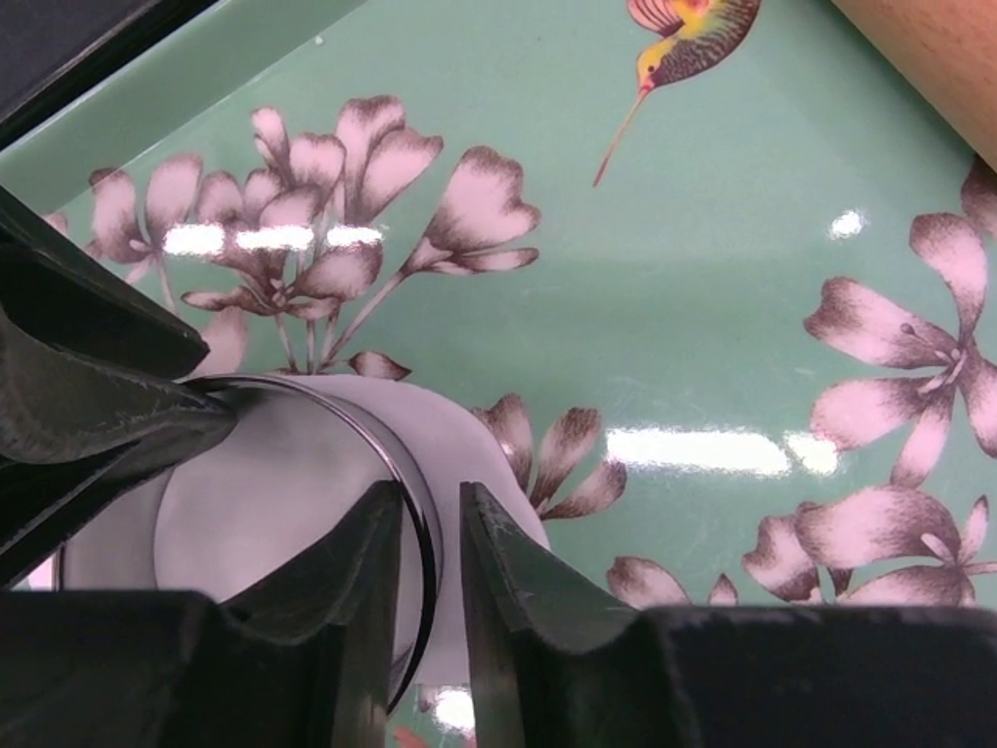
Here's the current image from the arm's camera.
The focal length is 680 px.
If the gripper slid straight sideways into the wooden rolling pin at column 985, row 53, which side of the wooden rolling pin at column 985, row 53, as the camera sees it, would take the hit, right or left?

Left.

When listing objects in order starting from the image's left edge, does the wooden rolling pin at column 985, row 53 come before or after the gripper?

After.

